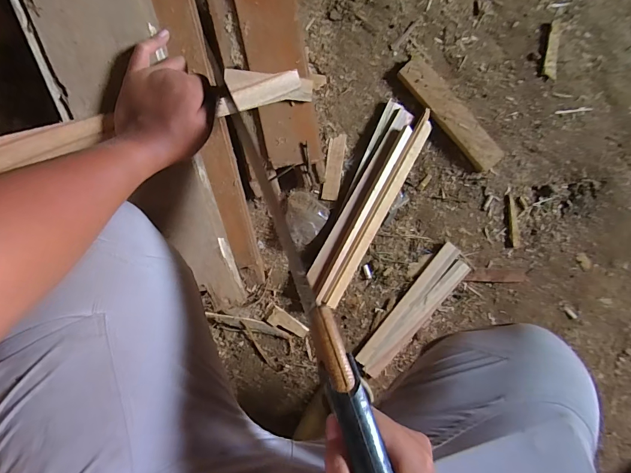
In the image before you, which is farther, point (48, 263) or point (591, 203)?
point (591, 203)

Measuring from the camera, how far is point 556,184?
696 mm

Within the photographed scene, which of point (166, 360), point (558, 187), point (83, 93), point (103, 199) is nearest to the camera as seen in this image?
point (103, 199)

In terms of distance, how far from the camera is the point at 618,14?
677mm

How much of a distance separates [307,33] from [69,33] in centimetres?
38.3

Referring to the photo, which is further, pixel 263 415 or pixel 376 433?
pixel 263 415

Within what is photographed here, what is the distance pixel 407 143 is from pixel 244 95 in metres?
0.327

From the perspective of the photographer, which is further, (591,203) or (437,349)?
(591,203)

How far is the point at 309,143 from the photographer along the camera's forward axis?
585mm

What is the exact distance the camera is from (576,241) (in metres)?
0.700

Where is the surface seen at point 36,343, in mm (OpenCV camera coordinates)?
(-228, 88, 279)

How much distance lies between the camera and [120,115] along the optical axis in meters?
0.384

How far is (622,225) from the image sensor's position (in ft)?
2.319

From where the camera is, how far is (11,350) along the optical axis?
0.906 feet

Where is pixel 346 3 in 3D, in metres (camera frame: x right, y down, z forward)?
(0.056, -0.425, 0.623)

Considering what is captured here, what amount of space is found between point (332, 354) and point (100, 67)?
1.324 feet

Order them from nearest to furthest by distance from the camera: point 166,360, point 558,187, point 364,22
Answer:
point 166,360
point 364,22
point 558,187

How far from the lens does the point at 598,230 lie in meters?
0.708

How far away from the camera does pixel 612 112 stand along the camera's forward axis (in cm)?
67.9

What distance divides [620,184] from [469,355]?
1.887 feet

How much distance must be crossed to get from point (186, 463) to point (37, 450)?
11.8 centimetres

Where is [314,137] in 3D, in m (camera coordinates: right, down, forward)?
(-0.002, -0.169, 0.584)

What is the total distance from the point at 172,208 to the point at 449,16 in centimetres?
61.3
